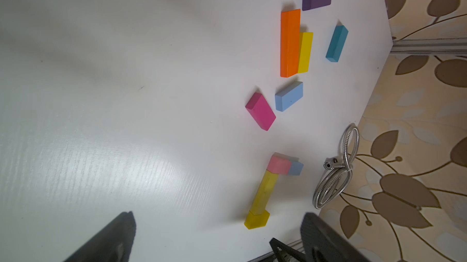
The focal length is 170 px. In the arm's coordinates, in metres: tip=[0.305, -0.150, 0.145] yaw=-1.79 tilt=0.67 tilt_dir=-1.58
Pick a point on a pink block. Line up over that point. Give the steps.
Pink block: at (257, 106)
Spot straight below the gripper: (147, 139)
Offset right in the image ≈ 0.159 m
Offset up in the image ≈ 0.015 m
Image right, in the arm's axes = (cos(yaw), sin(yaw)) = (cos(-1.79), sin(-1.79)) = (-0.217, -0.976)
Image up, in the arm's axes = (-sin(yaw), cos(yaw)) = (0.976, -0.217)
Move = offset right * image right + offset up * image up = 0.159 * (-0.217, -0.976) + 0.015 * (0.976, -0.217) = (-0.020, -0.158) m
Goal = tip + move = (0.305, -0.150) + (-0.020, -0.158) = (0.285, -0.308) m
Length of the move = sqrt((-0.020)^2 + (-0.158)^2) = 0.159 m
Already lined up (within 0.02 m)? 0.159 >= 0.02, so no
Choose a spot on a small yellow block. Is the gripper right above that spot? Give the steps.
Small yellow block: at (305, 36)
Spot straight below the gripper: (147, 139)
Offset right in the image ≈ 0.253 m
Offset up in the image ≈ 0.111 m
Image right, in the arm's axes = (cos(yaw), sin(yaw)) = (cos(-1.79), sin(-1.79)) = (-0.217, -0.976)
Image up, in the arm's axes = (-sin(yaw), cos(yaw)) = (0.976, -0.217)
Move = offset right * image right + offset up * image up = 0.253 * (-0.217, -0.976) + 0.111 * (0.976, -0.217) = (0.053, -0.271) m
Goal = tip + move = (0.305, -0.150) + (0.053, -0.271) = (0.358, -0.421) m
Length of the move = sqrt(0.053^2 + (-0.271)^2) = 0.276 m
Lined up (within 0.02 m)? 0.276 >= 0.02, so no
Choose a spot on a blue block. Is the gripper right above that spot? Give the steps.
Blue block: at (340, 34)
Spot straight below the gripper: (147, 139)
Offset right in the image ≈ 0.375 m
Offset up in the image ≈ 0.121 m
Image right, in the arm's axes = (cos(yaw), sin(yaw)) = (cos(-1.79), sin(-1.79)) = (-0.217, -0.976)
Image up, in the arm's axes = (-sin(yaw), cos(yaw)) = (0.976, -0.217)
Move = offset right * image right + offset up * image up = 0.375 * (-0.217, -0.976) + 0.121 * (0.976, -0.217) = (0.037, -0.392) m
Goal = tip + move = (0.305, -0.150) + (0.037, -0.392) = (0.342, -0.542) m
Length of the move = sqrt(0.037^2 + (-0.392)^2) = 0.394 m
Lined up (within 0.02 m)? 0.394 >= 0.02, so no
